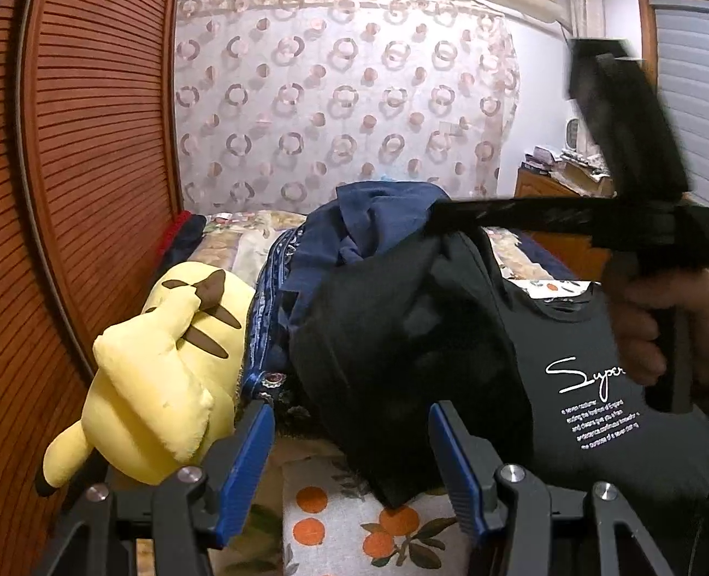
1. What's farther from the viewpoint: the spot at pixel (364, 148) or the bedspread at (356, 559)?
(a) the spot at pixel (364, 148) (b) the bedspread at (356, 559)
(a) the spot at pixel (364, 148)
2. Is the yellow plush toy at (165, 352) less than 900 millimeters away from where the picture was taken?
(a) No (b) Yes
(b) Yes
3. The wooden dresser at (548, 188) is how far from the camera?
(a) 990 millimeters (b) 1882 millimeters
(b) 1882 millimeters
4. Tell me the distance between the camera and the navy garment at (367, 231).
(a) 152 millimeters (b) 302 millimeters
(b) 302 millimeters
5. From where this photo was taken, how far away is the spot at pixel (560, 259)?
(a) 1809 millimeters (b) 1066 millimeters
(a) 1809 millimeters
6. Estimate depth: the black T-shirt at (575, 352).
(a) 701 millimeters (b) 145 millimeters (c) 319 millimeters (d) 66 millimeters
(c) 319 millimeters
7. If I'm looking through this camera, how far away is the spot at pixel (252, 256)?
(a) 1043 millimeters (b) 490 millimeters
(a) 1043 millimeters
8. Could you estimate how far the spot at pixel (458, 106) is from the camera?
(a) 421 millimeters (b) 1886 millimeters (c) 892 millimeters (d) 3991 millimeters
(b) 1886 millimeters
